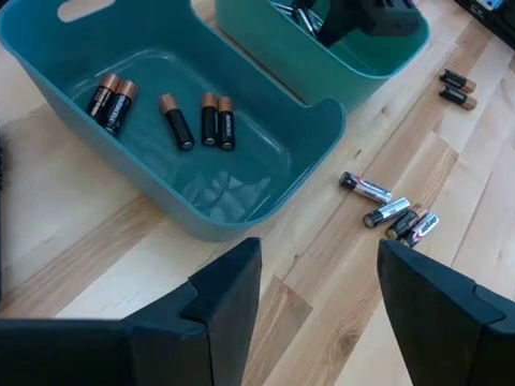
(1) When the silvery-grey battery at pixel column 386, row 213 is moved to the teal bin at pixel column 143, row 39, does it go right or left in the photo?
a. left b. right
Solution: a.
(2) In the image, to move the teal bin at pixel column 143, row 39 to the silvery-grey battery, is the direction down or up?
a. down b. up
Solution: a.
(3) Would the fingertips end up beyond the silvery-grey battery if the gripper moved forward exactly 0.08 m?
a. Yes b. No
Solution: b.
